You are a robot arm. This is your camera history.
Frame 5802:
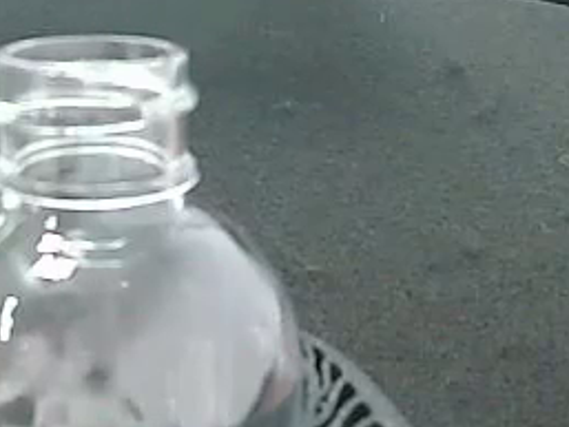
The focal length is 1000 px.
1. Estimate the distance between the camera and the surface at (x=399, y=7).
16.0 inches
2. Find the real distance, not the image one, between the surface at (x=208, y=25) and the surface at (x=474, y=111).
4.3 inches
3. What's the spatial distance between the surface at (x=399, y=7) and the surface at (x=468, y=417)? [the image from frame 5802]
7.8 inches
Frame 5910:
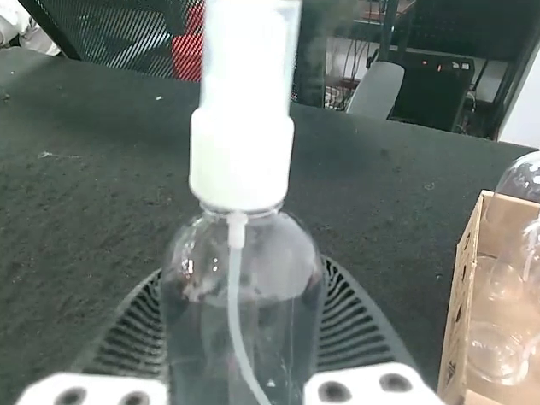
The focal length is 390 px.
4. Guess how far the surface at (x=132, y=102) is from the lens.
19.3 inches
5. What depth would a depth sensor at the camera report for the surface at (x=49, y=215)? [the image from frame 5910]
12.9 inches
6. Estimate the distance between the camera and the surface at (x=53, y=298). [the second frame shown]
10.4 inches
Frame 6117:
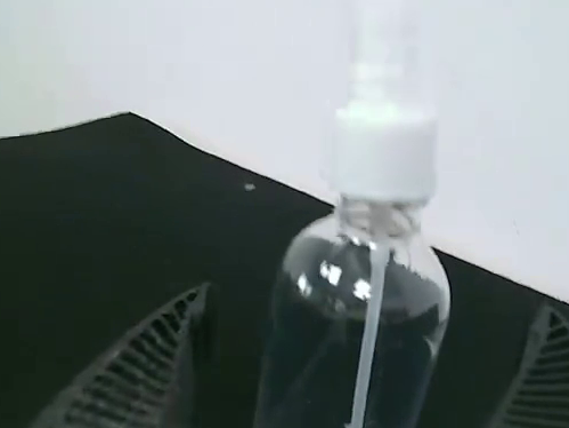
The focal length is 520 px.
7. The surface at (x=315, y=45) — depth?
14.6 inches
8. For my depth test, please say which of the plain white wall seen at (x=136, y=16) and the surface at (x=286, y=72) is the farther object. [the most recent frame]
the plain white wall seen at (x=136, y=16)
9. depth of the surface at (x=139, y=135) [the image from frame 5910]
16.9 inches
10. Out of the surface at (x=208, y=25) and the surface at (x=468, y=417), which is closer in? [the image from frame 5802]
the surface at (x=468, y=417)
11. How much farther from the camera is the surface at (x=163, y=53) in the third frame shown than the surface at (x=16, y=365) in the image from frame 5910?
8.7 inches
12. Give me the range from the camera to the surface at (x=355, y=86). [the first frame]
14.4 inches
